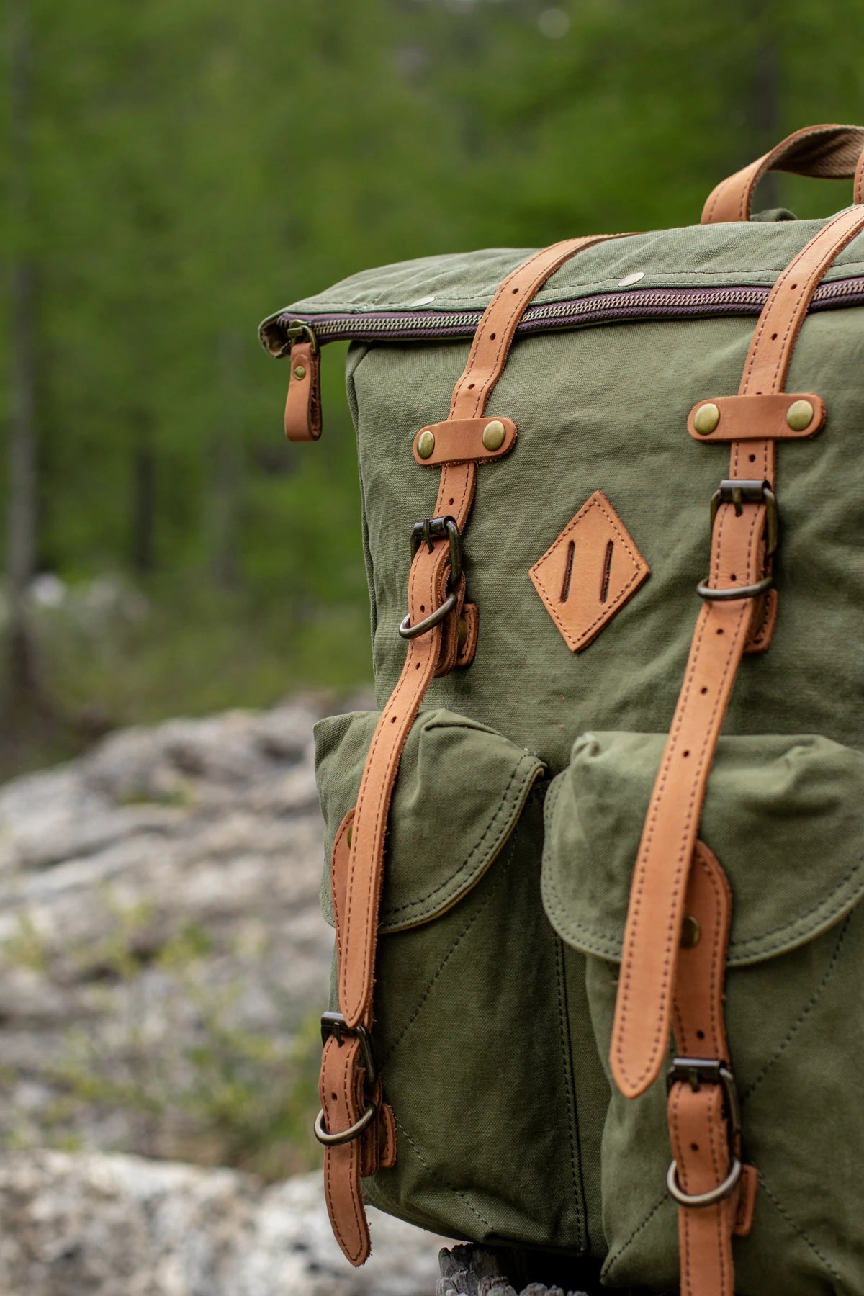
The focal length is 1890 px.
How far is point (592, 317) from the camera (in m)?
0.959
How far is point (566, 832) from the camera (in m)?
0.878
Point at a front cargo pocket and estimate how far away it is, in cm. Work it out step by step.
Position in the image: (466, 986)
Endpoints: (428, 714), (502, 1239)
Size in the image = √((502 − 428)² + (1239 − 714)²) = 530 px
Actual size ≈ 26.2 cm
Distance = focal length × actual size / size in the image = 1890 × 26.2 / 530 = 93.4 cm
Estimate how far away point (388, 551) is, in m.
1.030
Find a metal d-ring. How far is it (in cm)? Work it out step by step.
Position in the image: (734, 592)
Endpoints: (698, 595), (772, 583)
Size in the image = √((772 − 698)² + (595 − 583)²) = 75 px
Actual size ≈ 3.4 cm
Distance = focal length × actual size / size in the image = 1890 × 3.4 / 75 = 85.7 cm
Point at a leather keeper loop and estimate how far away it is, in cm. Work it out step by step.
Position in the image: (758, 417)
Endpoints: (687, 421), (824, 414)
Size in the image = √((824 − 687)² + (421 − 414)²) = 137 px
Actual size ≈ 6.4 cm
Distance = focal length × actual size / size in the image = 1890 × 6.4 / 137 = 88.3 cm
